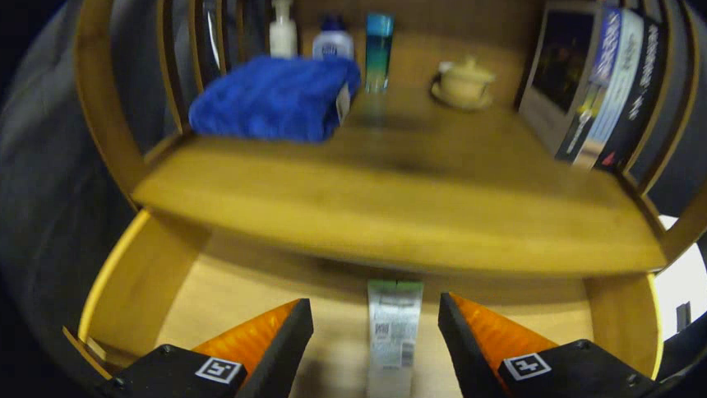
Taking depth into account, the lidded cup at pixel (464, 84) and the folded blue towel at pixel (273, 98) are 26 centimeters apart.
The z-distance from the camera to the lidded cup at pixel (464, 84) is 32 centimeters.
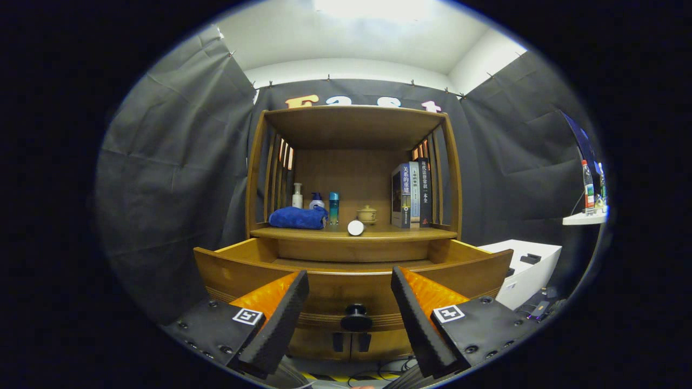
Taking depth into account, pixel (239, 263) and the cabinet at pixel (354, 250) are 41 centimeters apart.
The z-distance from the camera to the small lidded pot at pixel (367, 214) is 68 centimeters.
